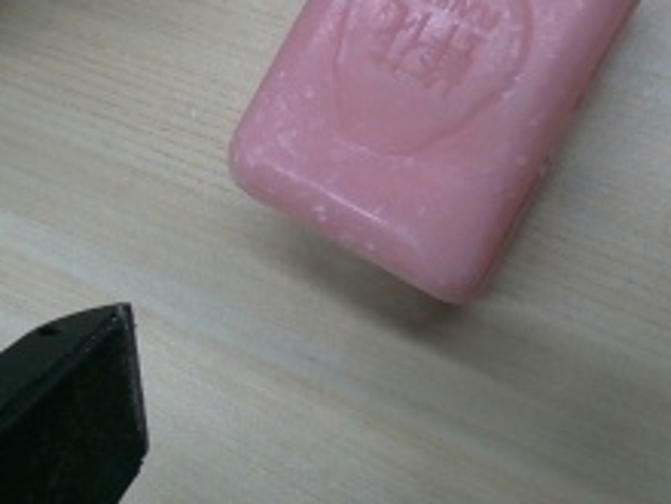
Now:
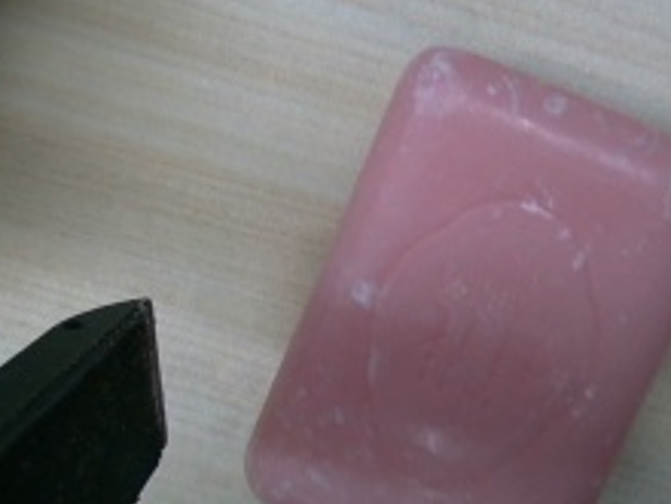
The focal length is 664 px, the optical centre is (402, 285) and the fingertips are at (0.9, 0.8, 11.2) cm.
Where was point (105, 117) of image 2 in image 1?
out of view
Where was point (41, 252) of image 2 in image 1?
[92, 31]
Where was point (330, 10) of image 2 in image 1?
out of view
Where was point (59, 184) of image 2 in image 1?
out of view
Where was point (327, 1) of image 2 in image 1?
out of view
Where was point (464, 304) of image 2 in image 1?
[421, 2]
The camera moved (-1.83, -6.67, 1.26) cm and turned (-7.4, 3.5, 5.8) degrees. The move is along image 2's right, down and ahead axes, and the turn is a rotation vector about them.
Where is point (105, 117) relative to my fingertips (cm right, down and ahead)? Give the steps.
In image 1: out of view, so can't triangulate
Depth by eye ≈ 13.1 cm
Right of the camera = (x - centre x) · depth / focal length = (105 - 402) · 13.1 / 664 = -5.9 cm
Down from the camera = (y - centre y) · depth / focal length = (117 - 285) · 13.1 / 664 = -3.3 cm
From the fingertips = (right, down, depth) - fingertips = (-5.9, -3.3, 13.1) - (0.9, 0.8, 11.2) = (-6.8, -4.1, 1.9) cm
Between the fingers? no
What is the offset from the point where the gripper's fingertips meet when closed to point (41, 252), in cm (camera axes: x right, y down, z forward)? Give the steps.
In image 1: (92, 31)
Lens distortion: small
Without the rotation = (92, 31) rotated by (7.4, -3.5, -5.8) degrees = (-11, -45)
Parallax in y = -45 - 252 = -297 px
Pixels from centre = -45 - 285 = -330 px
Depth = (focal length · move down - pixels from centre · move ahead) / parallax = (664 · (-6.67) - (-330) · 1.26) / (-297) = (-4428.88 - (-415.8)) / (-297) = -4013.08 / (-297) = 13.5 cm
Right of the camera = (x - centre x) · depth / focal length = (41 - 402) · 13.5 / 664 = -7.3 cm
Down from the camera = (y - centre y) · depth / focal length = (252 - 285) · 13.5 / 664 = -0.7 cm
From the fingertips = (right, down, depth) - fingertips = (-7.3, -0.7, 13.5) - (0.9, 0.8, 11.2) = (-8.2, -1.5, 2.3) cm
Between the fingers? no
